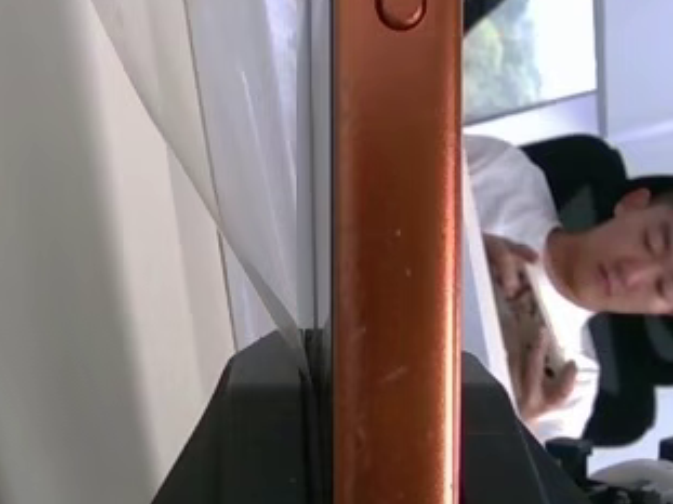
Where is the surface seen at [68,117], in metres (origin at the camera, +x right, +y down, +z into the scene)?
(-0.051, -0.026, 0.160)

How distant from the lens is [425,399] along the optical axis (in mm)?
61

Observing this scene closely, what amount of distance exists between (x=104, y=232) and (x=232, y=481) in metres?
0.108

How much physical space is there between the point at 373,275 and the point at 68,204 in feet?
0.351

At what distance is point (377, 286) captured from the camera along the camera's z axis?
0.061 metres

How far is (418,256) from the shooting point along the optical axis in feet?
0.202

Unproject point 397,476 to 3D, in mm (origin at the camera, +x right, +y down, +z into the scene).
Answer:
(4, 16, 60)

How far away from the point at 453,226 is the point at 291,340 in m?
0.030

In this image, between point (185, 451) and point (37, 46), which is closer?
point (185, 451)

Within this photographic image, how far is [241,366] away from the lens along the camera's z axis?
0.083m

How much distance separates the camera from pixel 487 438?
0.075 metres

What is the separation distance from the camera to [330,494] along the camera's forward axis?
0.065 metres

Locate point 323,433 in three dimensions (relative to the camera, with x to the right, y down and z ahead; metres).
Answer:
(-0.001, 0.015, 0.069)

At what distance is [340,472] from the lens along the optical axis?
0.061 metres

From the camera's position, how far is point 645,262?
110.9 cm

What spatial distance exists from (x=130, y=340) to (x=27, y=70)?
55 millimetres

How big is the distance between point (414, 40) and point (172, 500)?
0.040 metres

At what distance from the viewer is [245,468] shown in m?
0.068

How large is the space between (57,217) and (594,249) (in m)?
1.049
